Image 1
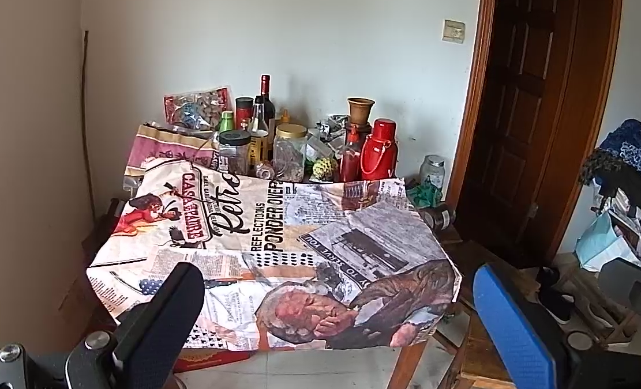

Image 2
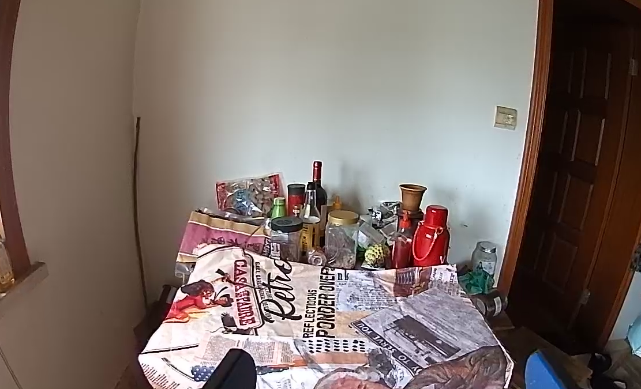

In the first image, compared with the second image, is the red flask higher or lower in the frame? higher
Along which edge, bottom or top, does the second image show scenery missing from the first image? top
